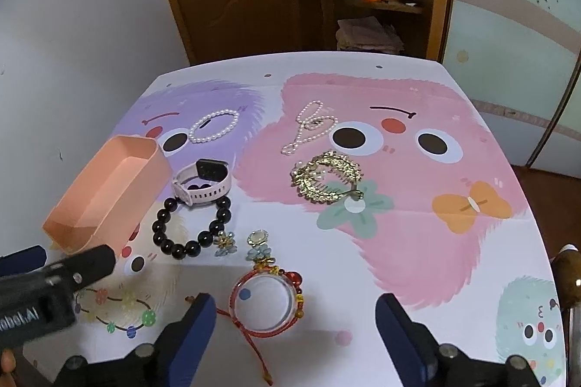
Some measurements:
The span of the gold hair clip near (308, 175) from edge to edge is 8 cm.
Measured from the camera, the pink box is 31 cm away.
The scene depth at the gold hair clip near (308, 175) is 28 cm.
